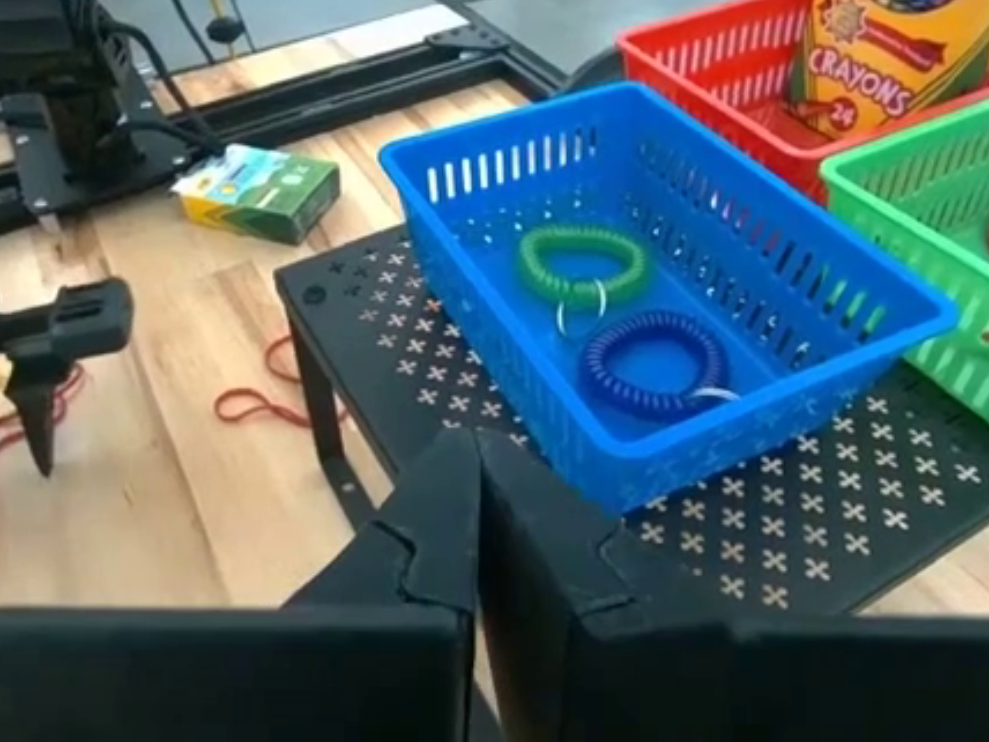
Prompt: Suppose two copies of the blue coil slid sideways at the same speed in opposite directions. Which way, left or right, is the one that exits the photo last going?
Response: left

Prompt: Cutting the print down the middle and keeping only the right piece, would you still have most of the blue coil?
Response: yes

